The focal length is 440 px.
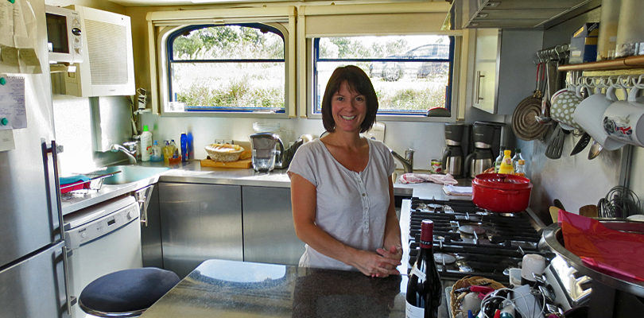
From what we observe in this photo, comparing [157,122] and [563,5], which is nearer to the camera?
[563,5]

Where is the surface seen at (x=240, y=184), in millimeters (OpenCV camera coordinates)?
(-563, 173, 3059)

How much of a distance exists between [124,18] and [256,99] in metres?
1.14

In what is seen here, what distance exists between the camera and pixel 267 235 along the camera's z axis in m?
3.09

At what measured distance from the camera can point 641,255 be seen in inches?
32.8

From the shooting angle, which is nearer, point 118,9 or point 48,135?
point 48,135

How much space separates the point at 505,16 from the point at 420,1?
5.29 feet

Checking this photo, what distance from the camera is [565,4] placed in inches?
58.5

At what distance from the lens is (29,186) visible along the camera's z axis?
6.33 feet

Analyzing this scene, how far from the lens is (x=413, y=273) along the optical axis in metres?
1.03

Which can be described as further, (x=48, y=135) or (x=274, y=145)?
(x=274, y=145)

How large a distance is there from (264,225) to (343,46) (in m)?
1.52

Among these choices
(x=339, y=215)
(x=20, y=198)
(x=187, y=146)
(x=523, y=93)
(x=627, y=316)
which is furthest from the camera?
(x=187, y=146)

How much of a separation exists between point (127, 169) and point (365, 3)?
2216mm

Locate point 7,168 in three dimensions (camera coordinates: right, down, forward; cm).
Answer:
(-130, 4, 183)

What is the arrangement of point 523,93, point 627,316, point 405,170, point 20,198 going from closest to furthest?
point 627,316 < point 20,198 < point 523,93 < point 405,170

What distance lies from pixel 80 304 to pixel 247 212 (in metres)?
1.38

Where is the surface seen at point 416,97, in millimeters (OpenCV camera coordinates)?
(738, -483, 3469)

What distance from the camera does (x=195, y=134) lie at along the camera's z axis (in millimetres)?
3779

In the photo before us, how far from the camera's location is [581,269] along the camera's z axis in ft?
2.30

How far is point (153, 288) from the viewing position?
6.13 ft

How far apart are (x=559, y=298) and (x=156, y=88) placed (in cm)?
341

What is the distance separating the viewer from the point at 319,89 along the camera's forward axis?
11.7 feet
